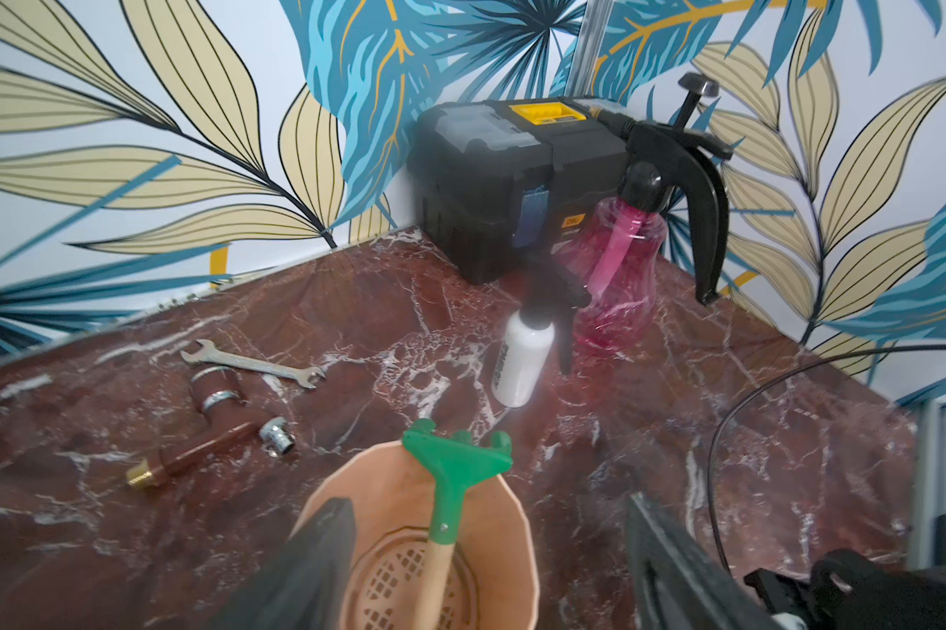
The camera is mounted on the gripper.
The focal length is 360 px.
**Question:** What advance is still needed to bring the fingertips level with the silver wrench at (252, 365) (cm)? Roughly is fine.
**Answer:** It's 26 centimeters.

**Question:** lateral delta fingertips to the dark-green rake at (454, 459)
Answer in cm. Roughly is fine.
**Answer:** 2 centimeters to the left or so.

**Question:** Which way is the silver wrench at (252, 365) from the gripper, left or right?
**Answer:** Left, that's it.

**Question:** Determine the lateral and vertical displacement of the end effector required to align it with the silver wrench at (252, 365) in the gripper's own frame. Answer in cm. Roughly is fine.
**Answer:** Move the gripper 25 centimeters to the left and 14 centimeters down.

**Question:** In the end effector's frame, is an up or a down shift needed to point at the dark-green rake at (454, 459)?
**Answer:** Shift down.

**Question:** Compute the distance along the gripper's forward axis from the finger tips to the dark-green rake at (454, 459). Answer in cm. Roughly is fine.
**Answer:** Approximately 10 centimeters.

